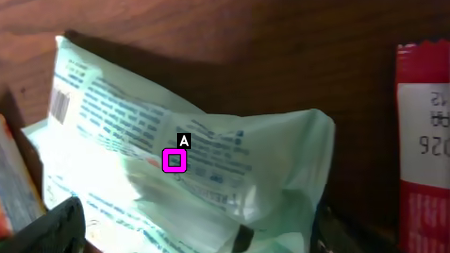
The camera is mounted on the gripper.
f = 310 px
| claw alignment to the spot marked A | left by 0.005 metres and up by 0.013 metres |
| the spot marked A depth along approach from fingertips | 0.016 metres |
